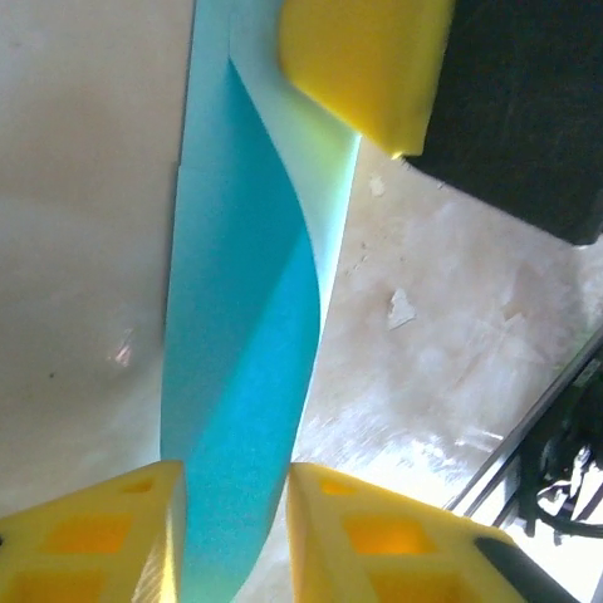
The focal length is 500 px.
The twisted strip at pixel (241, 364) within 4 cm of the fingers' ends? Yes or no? Yes
